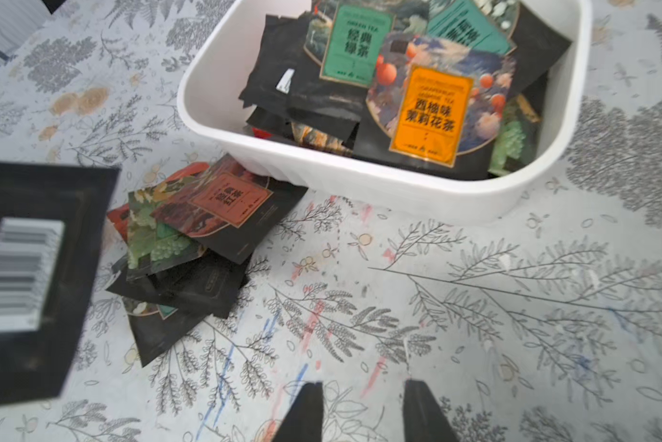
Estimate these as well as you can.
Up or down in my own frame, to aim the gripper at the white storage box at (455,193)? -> up
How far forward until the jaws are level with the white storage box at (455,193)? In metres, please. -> 0.074 m
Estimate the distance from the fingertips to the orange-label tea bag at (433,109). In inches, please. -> 5.8 in
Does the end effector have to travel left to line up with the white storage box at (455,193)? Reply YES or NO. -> NO
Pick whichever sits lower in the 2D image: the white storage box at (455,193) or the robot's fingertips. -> the robot's fingertips
